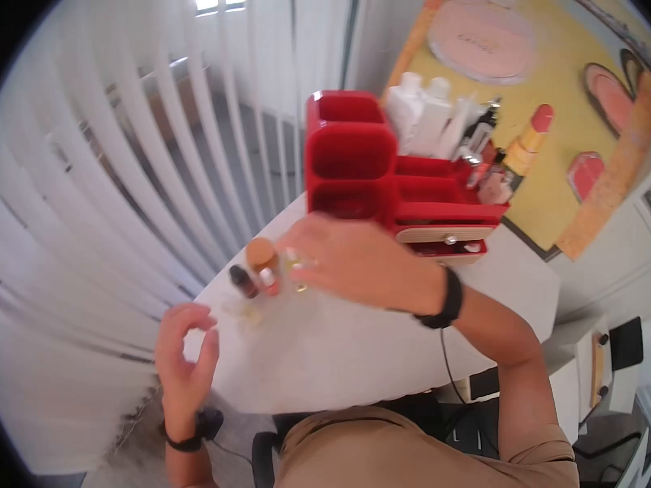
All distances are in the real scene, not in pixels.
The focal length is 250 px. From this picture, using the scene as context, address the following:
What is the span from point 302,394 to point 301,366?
0.051 metres

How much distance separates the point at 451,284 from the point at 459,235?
0.205 metres

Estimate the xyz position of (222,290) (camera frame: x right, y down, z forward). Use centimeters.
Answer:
(-18.9, 8.3, 42.4)

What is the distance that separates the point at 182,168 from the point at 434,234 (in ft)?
2.050

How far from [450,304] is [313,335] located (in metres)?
0.253

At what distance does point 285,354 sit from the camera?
1.268ft

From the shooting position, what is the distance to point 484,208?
0.356 meters

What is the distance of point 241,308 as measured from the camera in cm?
40.9

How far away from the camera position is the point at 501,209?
0.356 m

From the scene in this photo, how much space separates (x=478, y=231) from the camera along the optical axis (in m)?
0.391

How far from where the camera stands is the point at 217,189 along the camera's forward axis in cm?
74.5

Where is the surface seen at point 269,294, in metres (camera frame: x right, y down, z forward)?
(-0.099, 0.087, 0.423)

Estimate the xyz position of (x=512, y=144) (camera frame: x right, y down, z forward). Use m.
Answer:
(0.609, -0.344, 0.603)

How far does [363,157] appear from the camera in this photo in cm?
32.1

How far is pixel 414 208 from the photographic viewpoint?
13.66 inches

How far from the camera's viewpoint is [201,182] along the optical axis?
26.05 inches
